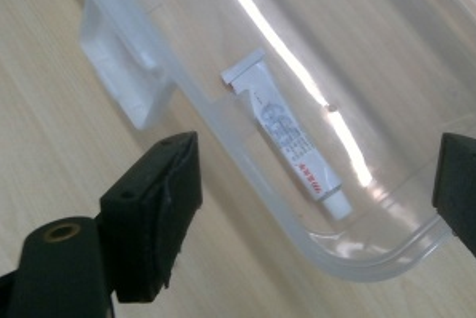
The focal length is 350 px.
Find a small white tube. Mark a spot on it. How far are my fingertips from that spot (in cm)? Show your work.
Where the fingertips would meet: pixel (312, 149), depth ~ 11.2 cm
Small white tube: pixel (246, 77), depth ~ 24.4 cm
Forward = object depth - fingertip depth = 24.4 - 11.2 = 13.2 cm
Right of the fingertips ~ -3.6 cm
Down from the fingertips ~ -4.3 cm
Distance = sqrt(forward**2 + right**2 + down**2) = sqrt(13.2**2 + (-3.6)**2 + (-4.3)**2) = 14.3 cm
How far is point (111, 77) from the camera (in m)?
0.20
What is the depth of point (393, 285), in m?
0.23
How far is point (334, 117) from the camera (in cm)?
24.9
